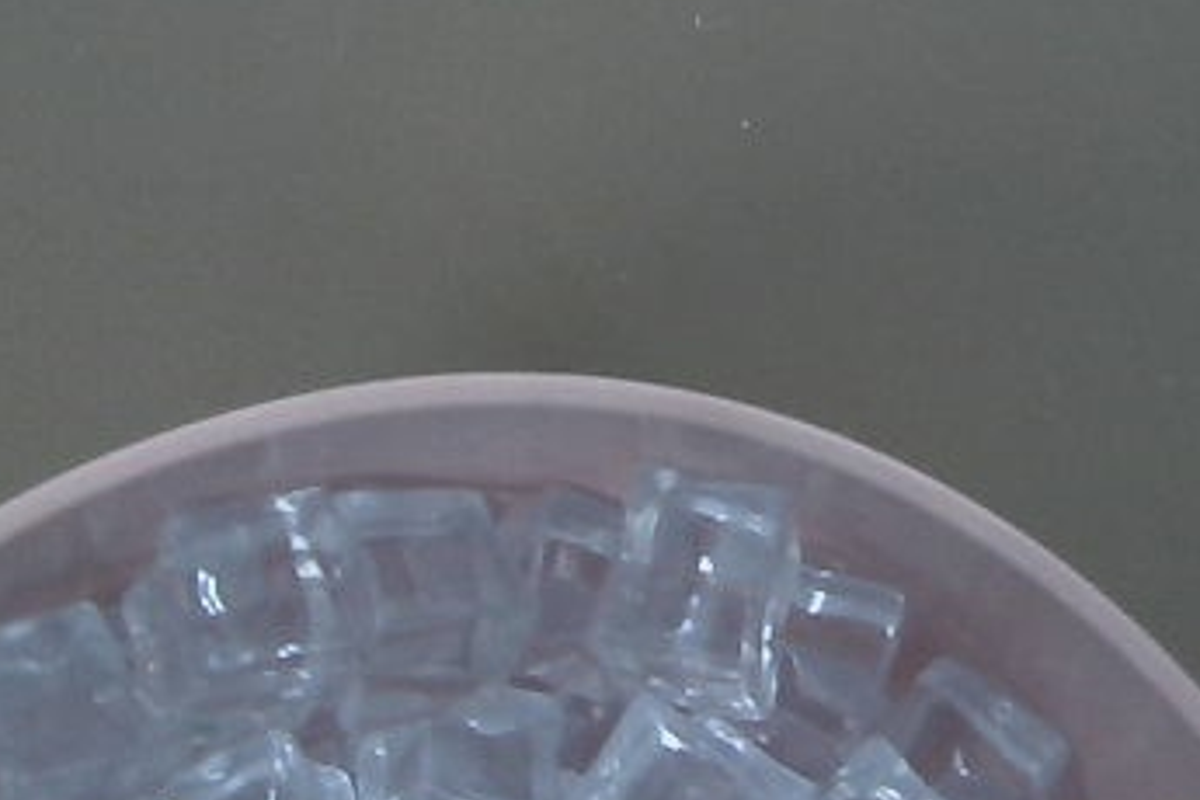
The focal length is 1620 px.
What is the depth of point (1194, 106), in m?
0.293
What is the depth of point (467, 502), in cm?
20.6
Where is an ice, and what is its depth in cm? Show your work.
Pixel: (700, 589)
Opposite edges: (675, 701), (722, 480)
Apparent size = √((722 − 675)² + (701 − 480)²) = 226 px
True size ≈ 2.9 cm
Distance from the camera = focal length × true size ÷ apparent size = 1620 × 2.9 ÷ 226 = 20.8 cm
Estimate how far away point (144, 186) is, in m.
0.272
